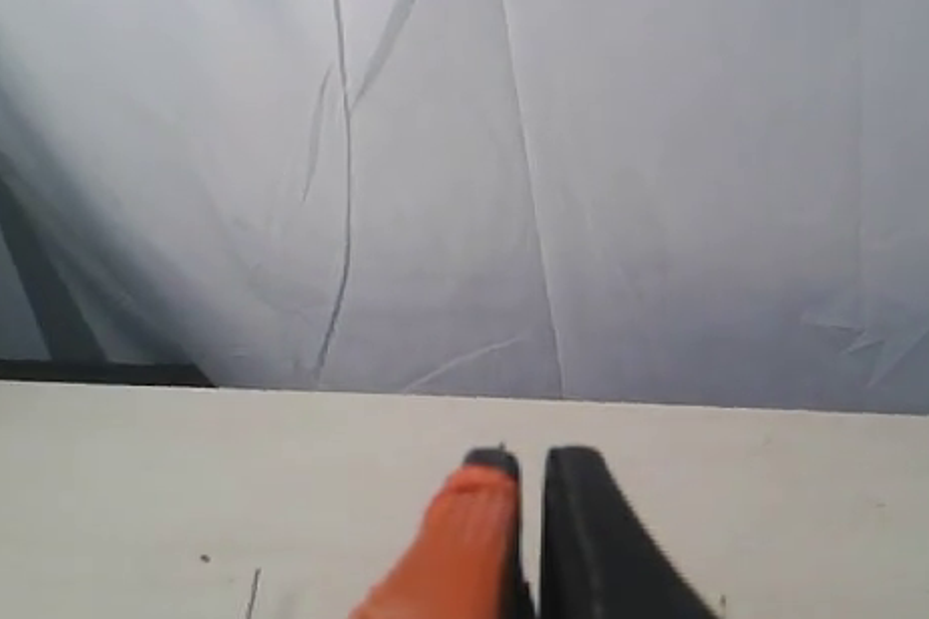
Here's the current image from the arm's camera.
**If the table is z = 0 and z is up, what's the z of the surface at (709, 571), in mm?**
Roughly 0 mm.

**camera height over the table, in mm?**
Roughly 398 mm.

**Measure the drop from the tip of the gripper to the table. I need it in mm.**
Roughly 319 mm.

